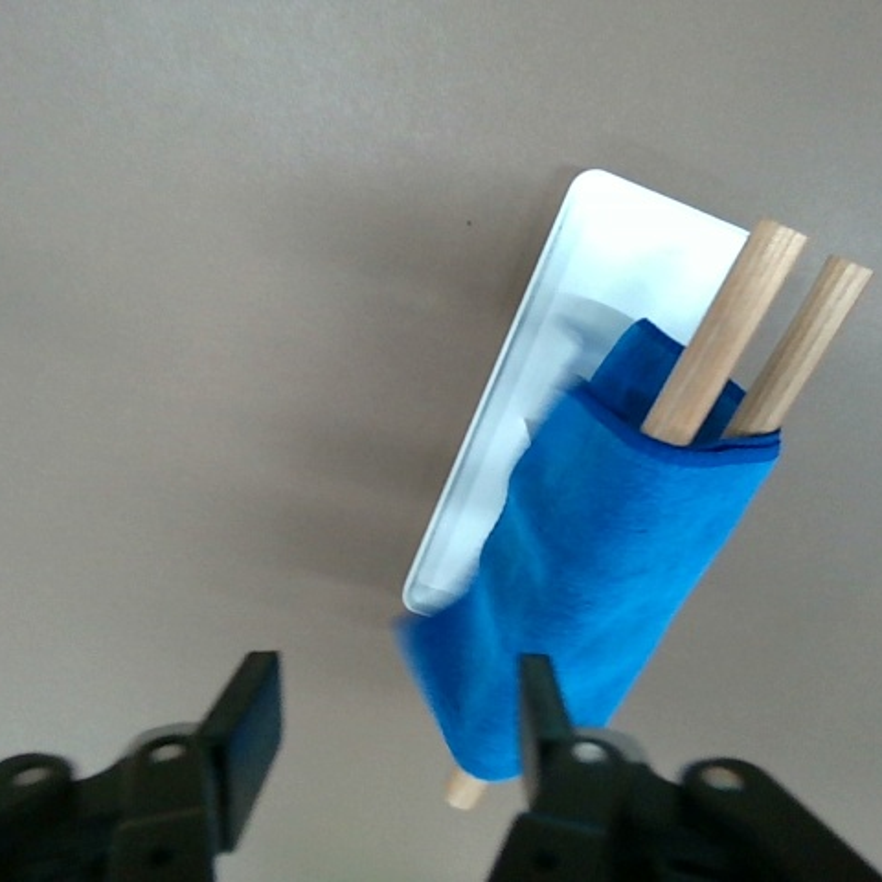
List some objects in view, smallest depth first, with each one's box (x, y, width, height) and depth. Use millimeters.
- wooden stick: [641, 220, 166, 227], 203 mm
- blue cloth: [399, 322, 380, 459], 229 mm
- wooden stick: [726, 255, 147, 182], 229 mm
- wooden stick: [445, 766, 42, 44], 282 mm
- white plastic tray: [402, 169, 344, 445], 325 mm

